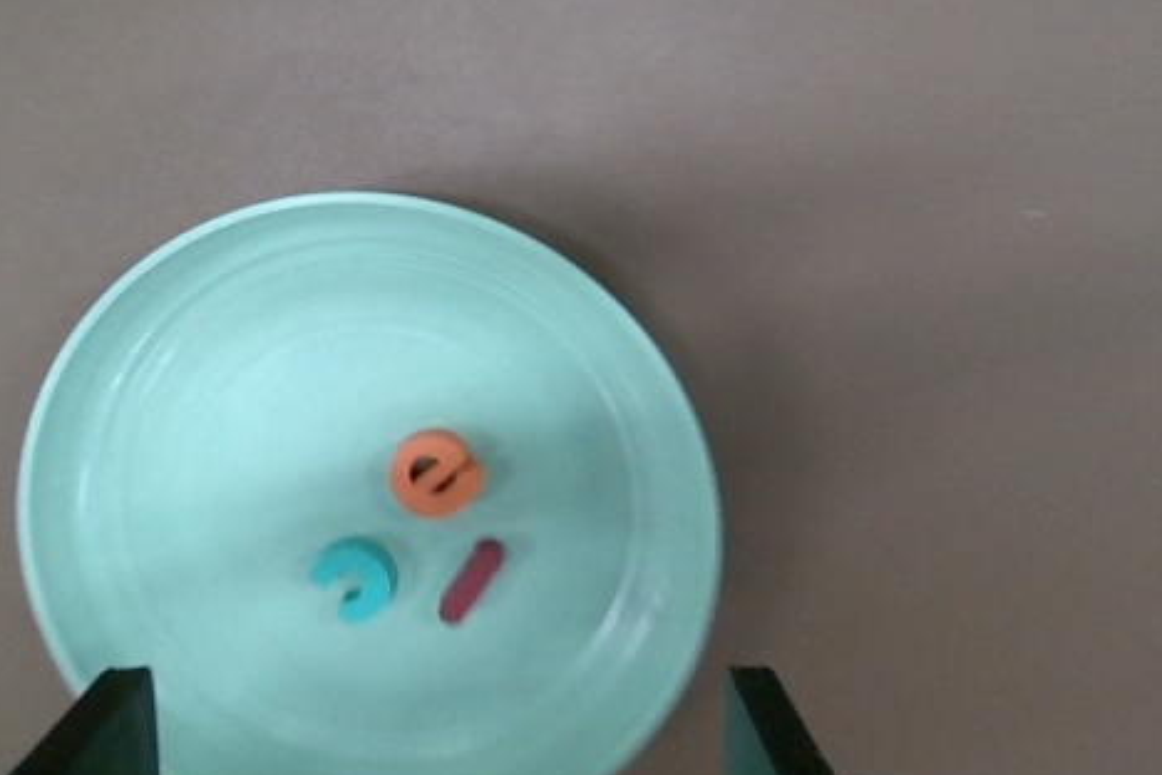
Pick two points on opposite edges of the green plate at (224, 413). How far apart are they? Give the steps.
True span ≈ 19.6 cm
Edges: (132, 271), (610, 773)
Span in pixels = √((610 - 132)² + (773 - 271)²) = 693 px
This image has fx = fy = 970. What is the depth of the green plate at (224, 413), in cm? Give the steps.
Depth = focal length · true span / span in pixels = 970 · 19.6 / 693 = 27.4 cm
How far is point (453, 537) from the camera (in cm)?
28.5
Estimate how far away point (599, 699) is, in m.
0.28
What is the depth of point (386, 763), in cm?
29.4
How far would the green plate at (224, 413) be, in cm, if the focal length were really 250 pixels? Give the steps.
Depth = focal length · true span / span in pixels = 250 · 19.6 / 693 = 7.1 cm
